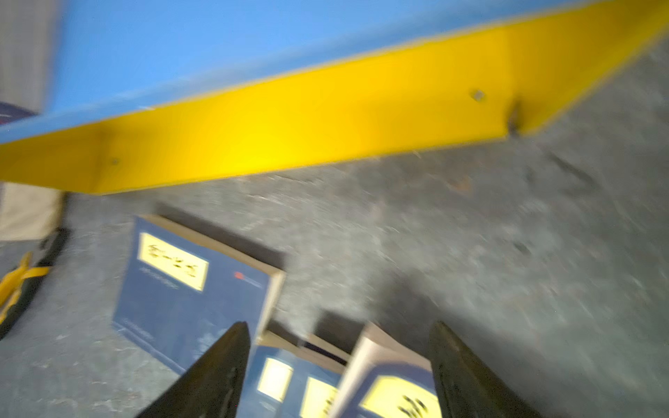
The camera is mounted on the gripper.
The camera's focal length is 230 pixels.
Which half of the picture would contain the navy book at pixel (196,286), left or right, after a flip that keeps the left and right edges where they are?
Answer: left
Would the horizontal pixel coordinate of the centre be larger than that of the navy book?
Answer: yes
